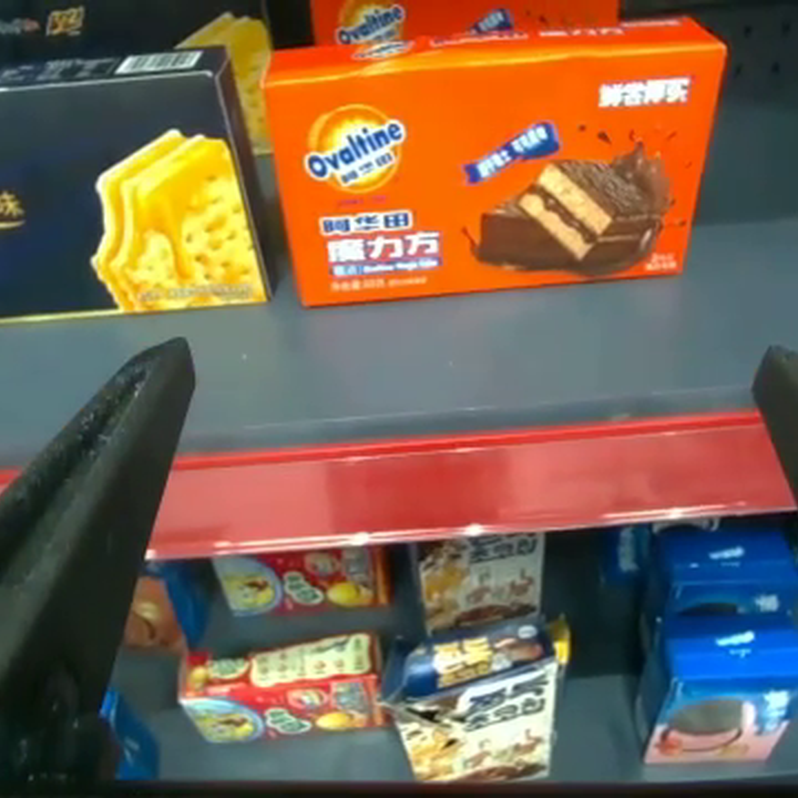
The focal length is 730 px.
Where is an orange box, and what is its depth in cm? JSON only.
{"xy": [497, 162], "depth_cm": 29.4}
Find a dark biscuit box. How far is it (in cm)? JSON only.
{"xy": [41, 189], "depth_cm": 29.4}
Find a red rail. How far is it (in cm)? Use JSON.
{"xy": [440, 479], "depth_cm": 28.0}
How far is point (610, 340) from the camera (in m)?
0.306
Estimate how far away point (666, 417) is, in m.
0.277
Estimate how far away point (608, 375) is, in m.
0.290
